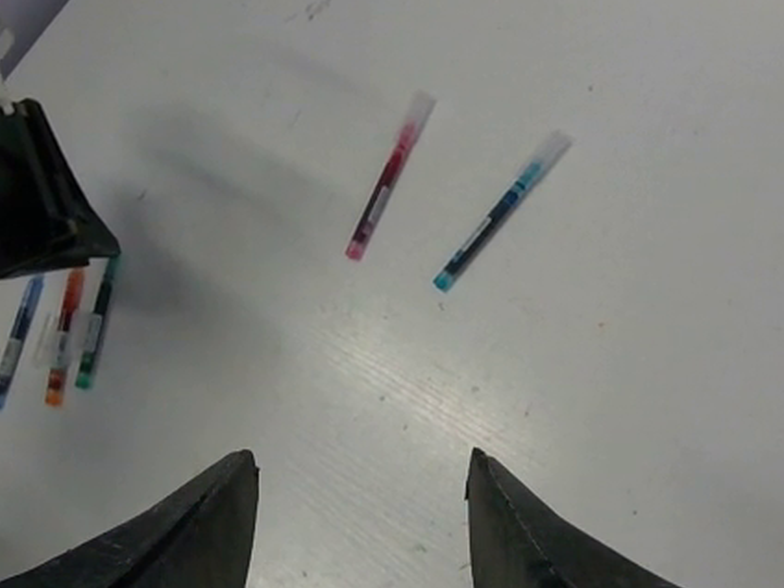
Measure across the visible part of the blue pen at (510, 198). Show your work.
Real size ≈ 14.4 cm
Endpoints: (436, 287), (564, 135)
Apparent size = √((564 - 436)² + (287 - 135)²) = 199 px
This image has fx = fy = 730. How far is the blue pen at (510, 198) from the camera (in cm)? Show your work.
Distance = focal length × real size / apparent size = 730 × 14.4 / 199 = 52.8 cm
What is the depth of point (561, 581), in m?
0.084
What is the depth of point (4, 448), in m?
0.564
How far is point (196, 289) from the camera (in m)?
0.560
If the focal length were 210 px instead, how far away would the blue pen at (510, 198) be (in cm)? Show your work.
Distance = focal length × real size / apparent size = 210 × 14.4 / 199 = 15.2 cm
